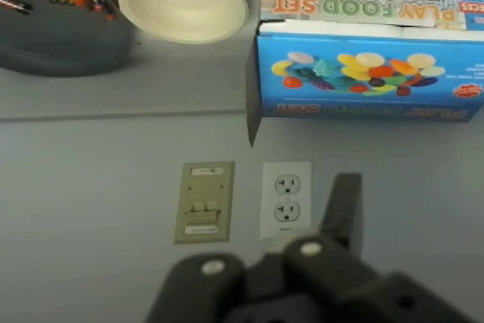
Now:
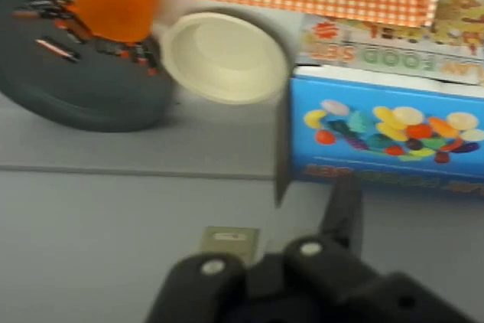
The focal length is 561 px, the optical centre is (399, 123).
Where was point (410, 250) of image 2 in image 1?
[381, 170]
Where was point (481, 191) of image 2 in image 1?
[443, 114]
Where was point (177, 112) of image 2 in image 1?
[138, 51]
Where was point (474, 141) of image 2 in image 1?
[432, 76]
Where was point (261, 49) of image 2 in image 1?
out of view
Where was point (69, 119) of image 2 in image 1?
[30, 67]
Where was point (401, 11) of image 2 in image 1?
out of view
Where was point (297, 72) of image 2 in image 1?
[261, 29]
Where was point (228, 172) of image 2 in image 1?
[200, 108]
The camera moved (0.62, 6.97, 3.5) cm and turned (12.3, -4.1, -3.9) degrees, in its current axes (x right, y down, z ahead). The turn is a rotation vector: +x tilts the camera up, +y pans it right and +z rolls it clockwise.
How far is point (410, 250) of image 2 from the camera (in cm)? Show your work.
Match in image 1: (381, 170)
Lens distortion: small
Without the rotation = (381, 170) rotated by (-12.3, 4.1, 3.9) degrees = (414, 295)
Shift in y = 295 - 250 = 45 px
Pixels from centre = 295 - 123 = 172 px
Depth = (focal length · move down - pixels from centre · move ahead) / shift = (561 · 6.97 - 172 · 3.5) / 45 = (3910.17 - 602) / 45 = 3308.17 / 45 = 73.5 cm
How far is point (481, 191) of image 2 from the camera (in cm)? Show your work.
Match in image 1: (443, 114)
Lens distortion: small
Without the rotation = (443, 114) rotated by (-12.3, 4.1, 3.9) degrees = (481, 241)
Shift in y = 241 - 191 = 50 px
Pixels from centre = 241 - 123 = 118 px
Depth = (focal length · move down - pixels from centre · move ahead) / shift = (561 · 6.97 - 118 · 3.5) / 50 = (3910.17 - 413) / 50 = 3497.17 / 50 = 69.9 cm
